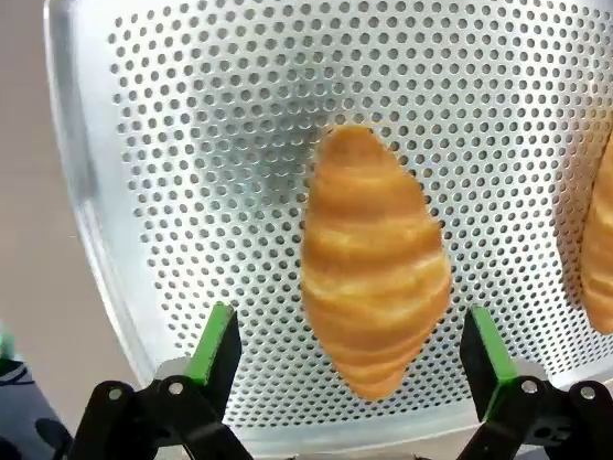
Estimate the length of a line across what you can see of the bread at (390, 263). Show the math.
Physical size ≈ 6.3 cm
Opposite edges: (301, 263), (448, 263)
Size in the image = 448 - 301 = 147 px
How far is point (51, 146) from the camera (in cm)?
15.9
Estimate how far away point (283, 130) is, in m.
0.17
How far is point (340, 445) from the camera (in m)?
0.25
